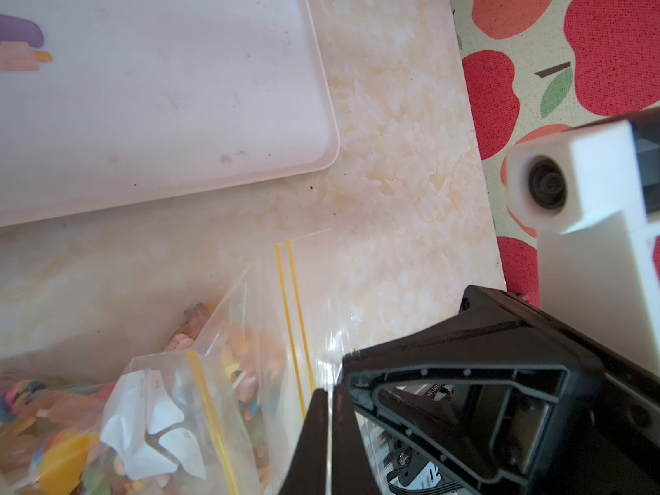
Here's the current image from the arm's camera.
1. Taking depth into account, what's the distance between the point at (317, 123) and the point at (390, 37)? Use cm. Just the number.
19.0
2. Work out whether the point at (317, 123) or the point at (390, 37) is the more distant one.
point at (390, 37)
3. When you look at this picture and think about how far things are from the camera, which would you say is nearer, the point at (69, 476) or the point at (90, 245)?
point at (69, 476)
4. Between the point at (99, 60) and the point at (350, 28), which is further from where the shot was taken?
point at (350, 28)
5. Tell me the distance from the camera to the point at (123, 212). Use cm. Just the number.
20.2
